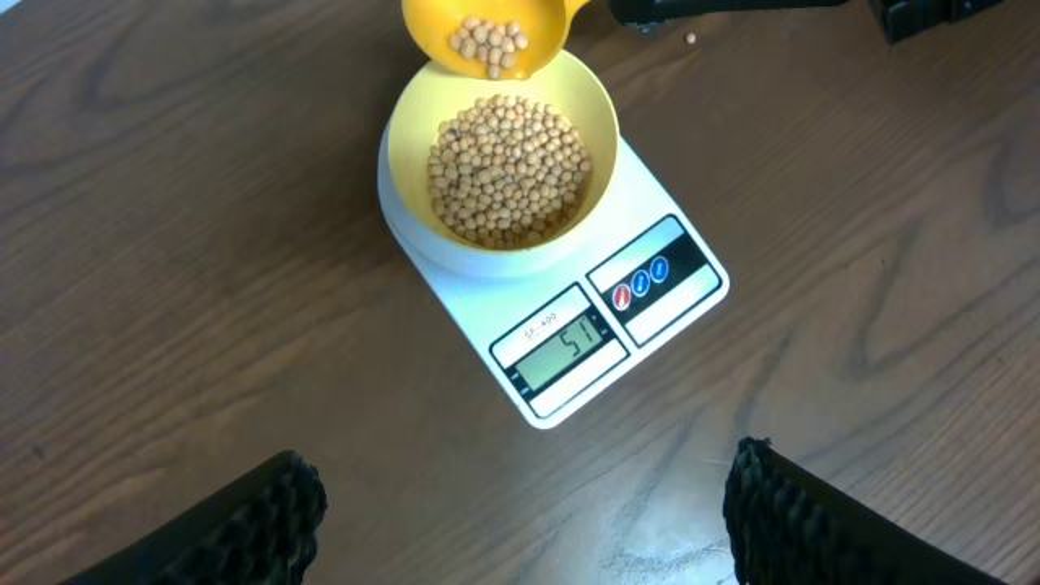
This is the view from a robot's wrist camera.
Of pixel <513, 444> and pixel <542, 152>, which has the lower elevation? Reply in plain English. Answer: Pixel <513, 444> is lower.
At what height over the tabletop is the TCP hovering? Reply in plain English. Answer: The drop is 237 mm.
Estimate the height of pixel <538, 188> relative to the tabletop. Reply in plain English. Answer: It's 49 mm up.
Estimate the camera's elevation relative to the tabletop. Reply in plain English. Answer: The camera is at 337 mm.
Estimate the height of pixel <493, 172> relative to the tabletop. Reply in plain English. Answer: Its height is 52 mm.
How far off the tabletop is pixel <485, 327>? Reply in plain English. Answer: Its height is 22 mm.
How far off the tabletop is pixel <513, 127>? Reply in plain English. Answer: It's 49 mm up.
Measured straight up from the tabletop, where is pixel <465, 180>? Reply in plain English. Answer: It's 51 mm up.
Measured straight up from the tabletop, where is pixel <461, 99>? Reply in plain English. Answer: It's 54 mm up.
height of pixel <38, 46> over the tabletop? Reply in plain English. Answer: It's 0 mm up.
